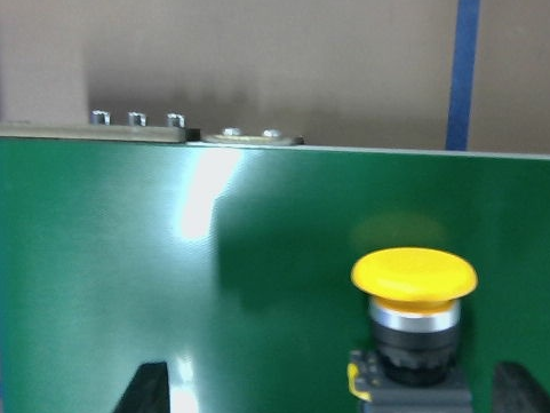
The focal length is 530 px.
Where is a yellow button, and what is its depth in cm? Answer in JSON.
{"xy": [422, 278], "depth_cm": 17.9}
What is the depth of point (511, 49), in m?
0.247
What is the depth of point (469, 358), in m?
0.198
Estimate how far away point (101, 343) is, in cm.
20.7
